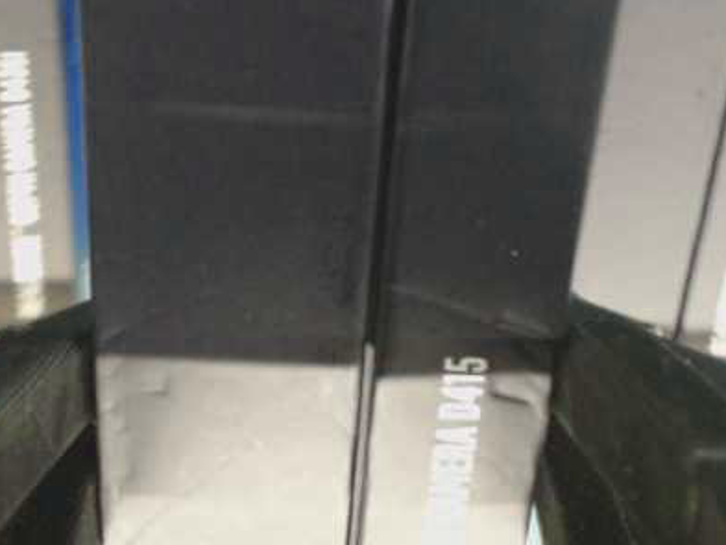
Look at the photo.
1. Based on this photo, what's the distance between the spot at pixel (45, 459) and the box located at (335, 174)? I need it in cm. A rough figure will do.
4 centimetres
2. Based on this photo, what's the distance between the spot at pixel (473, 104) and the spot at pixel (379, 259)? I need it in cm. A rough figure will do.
2 centimetres
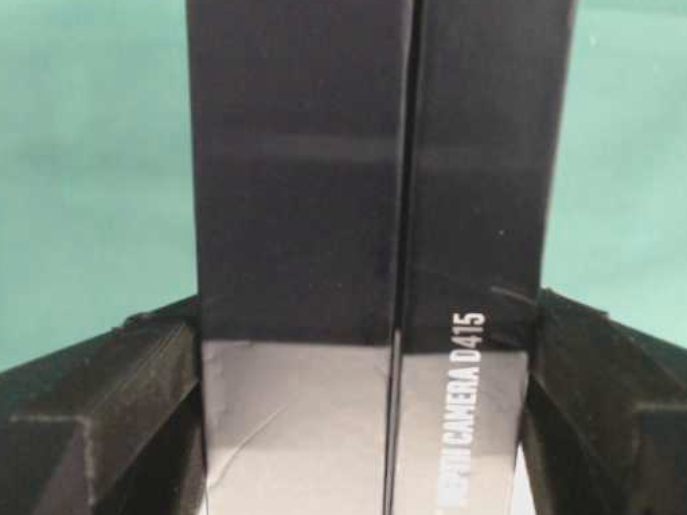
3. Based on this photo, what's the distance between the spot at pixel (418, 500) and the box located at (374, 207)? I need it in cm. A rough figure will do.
5 centimetres
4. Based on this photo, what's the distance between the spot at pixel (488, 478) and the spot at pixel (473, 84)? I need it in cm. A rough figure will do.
7 centimetres
